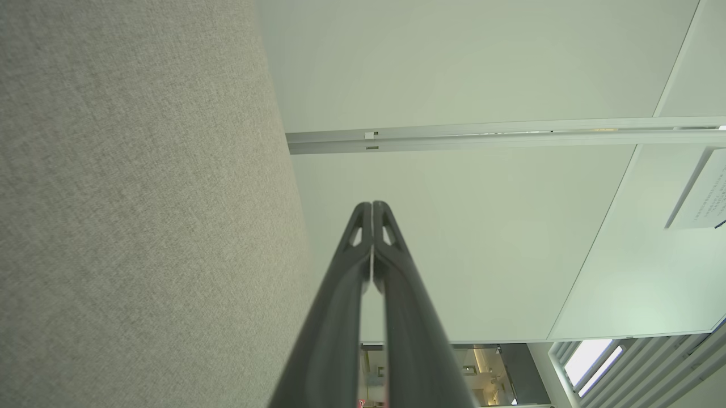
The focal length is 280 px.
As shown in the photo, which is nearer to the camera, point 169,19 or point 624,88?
point 169,19

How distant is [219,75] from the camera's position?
9.47 inches

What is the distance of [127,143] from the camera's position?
0.153m

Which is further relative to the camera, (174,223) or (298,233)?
(298,233)

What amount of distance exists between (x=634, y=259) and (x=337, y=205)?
972mm

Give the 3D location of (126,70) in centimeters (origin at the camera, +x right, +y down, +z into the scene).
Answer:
(-13.7, -7.0, 15.1)

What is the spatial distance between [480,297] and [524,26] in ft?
2.795

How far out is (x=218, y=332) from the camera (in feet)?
0.753

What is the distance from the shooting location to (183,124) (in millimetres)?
196

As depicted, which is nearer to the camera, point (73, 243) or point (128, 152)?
point (73, 243)

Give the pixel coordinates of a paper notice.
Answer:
(703, 198)

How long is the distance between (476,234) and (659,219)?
53.2 cm

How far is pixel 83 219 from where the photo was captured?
0.424 feet

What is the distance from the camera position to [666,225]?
783 millimetres

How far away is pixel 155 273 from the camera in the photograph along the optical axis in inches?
6.69

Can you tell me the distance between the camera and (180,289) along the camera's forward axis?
0.623 feet

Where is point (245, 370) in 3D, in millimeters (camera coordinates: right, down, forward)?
(-120, 182, 270)

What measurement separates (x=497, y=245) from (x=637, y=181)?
405 mm
